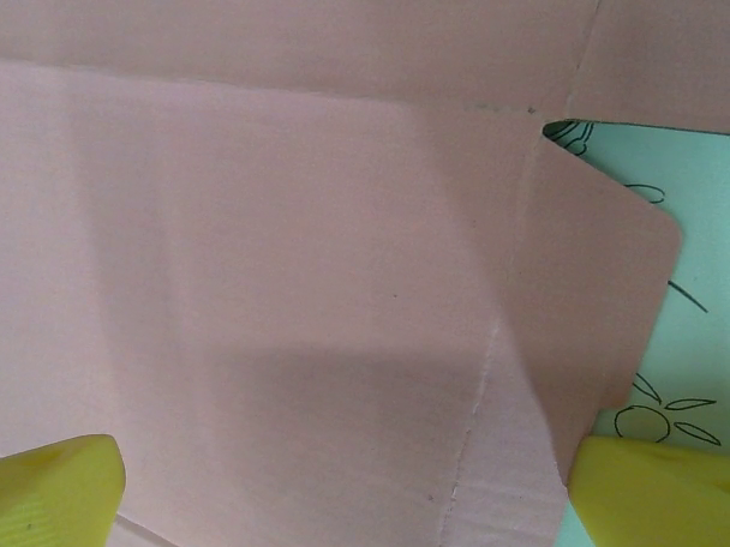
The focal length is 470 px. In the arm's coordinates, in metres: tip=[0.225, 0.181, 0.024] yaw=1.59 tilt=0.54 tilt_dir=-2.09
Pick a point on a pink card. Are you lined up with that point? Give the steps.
Pink card: pixel (297, 289)
Going straight down, the gripper lands at: (382, 424)
Gap right in the picture ≈ -0.020 m
Gap up in the picture ≈ 0.029 m
Picture right, in the arm's axes = (cos(yaw), sin(yaw)) = (cos(1.59), sin(1.59)) = (-0.019, 1.000)
Picture up, in the arm's axes = (-sin(yaw), cos(yaw)) = (-1.000, -0.019)
Move = gap right * picture right + gap up * picture up = -0.020 * (-0.019, 1.000) + 0.029 * (-1.000, -0.019) = (-0.029, -0.021) m
Target = tip + move = (0.225, 0.181) + (-0.029, -0.021) = (0.196, 0.160) m
Distance to move = sqrt((-0.029)^2 + (-0.021)^2) = 0.036 m
Lined up (within 0.02 m)? 0.036 >= 0.02, so no
